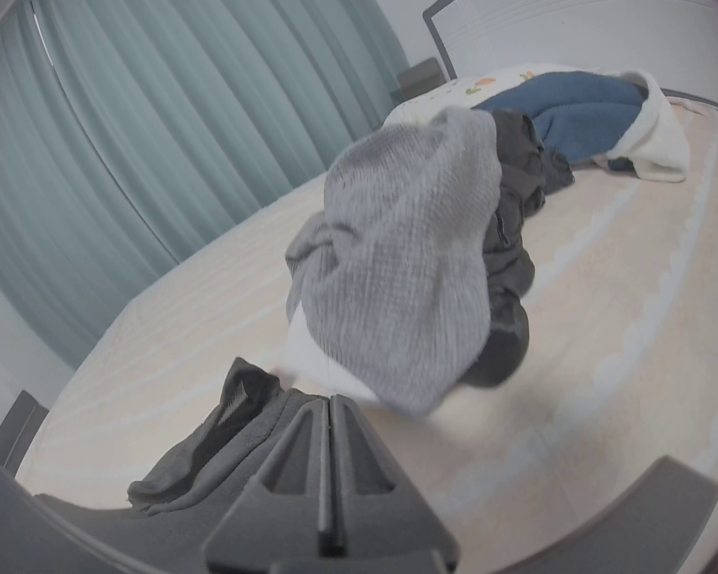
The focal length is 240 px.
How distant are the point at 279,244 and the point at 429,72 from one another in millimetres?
1174

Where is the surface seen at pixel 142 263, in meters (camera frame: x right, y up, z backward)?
(-1.265, 0.130, -1.071)

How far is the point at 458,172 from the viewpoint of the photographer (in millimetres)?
110

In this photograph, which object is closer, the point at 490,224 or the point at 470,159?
the point at 470,159

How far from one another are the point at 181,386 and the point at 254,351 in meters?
0.118

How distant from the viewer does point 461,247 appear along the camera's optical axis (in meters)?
0.115

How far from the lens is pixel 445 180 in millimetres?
104

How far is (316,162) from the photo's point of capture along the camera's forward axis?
1.152 metres

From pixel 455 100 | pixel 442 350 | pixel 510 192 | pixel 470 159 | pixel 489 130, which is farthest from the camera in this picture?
pixel 455 100

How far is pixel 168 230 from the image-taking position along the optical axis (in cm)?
105.0

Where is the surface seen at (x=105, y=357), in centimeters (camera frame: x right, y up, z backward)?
(-78.8, -24.0, -49.4)

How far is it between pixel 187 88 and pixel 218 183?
1.737 ft

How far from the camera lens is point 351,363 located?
114 mm

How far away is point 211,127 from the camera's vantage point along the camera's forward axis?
0.898 metres

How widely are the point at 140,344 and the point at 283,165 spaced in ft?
3.410

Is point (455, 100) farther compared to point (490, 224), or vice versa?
point (455, 100)

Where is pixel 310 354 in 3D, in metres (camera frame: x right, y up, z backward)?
(-0.029, -0.041, -0.142)

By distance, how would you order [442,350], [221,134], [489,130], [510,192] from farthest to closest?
[221,134]
[510,192]
[489,130]
[442,350]

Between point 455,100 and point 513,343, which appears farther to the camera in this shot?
point 455,100

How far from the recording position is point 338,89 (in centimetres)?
102.1

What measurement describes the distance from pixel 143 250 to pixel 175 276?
536mm

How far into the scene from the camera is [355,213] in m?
0.125

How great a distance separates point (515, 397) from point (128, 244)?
1681mm
